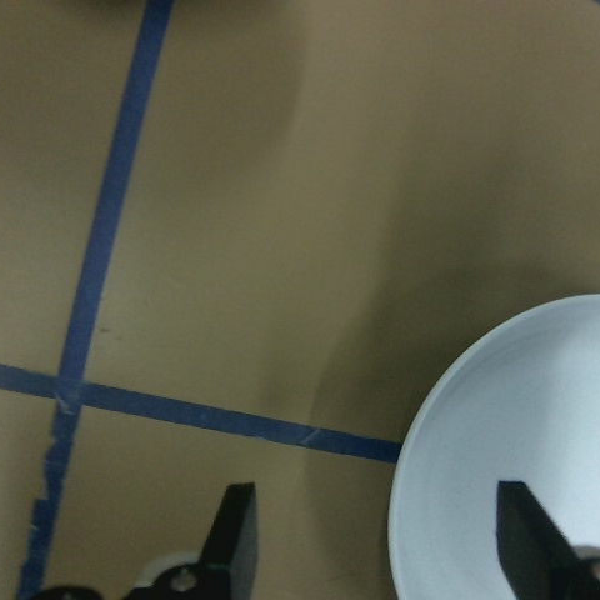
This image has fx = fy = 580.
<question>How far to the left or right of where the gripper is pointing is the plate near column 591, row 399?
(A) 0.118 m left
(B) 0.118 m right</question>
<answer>B</answer>
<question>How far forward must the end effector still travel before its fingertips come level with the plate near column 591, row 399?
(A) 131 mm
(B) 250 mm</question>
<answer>A</answer>
